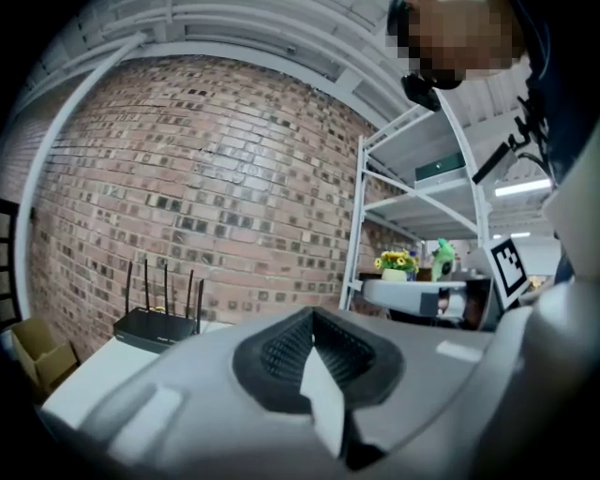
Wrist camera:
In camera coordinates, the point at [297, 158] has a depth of 680 millimetres.
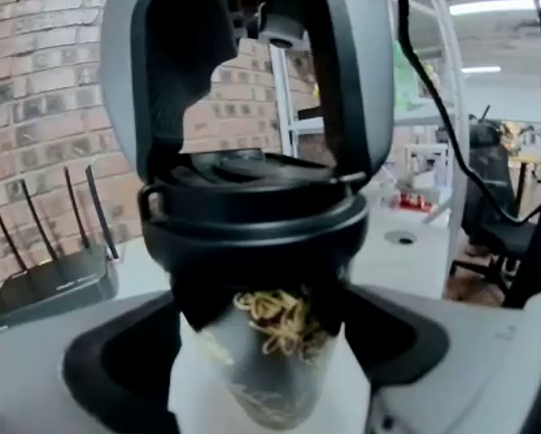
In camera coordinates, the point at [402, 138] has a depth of 1575 millimetres.
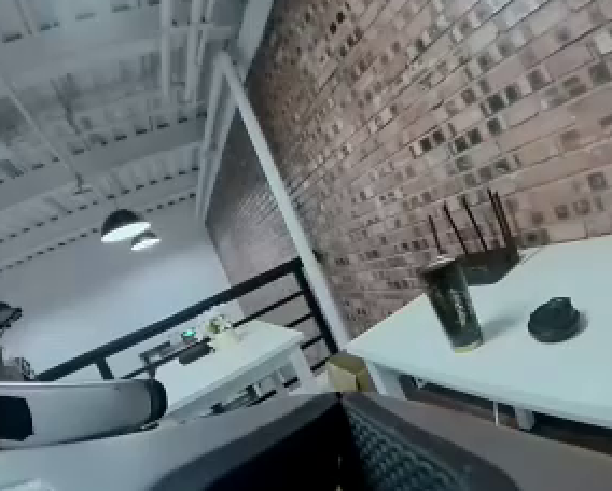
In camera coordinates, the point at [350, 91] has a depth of 1325 millimetres.
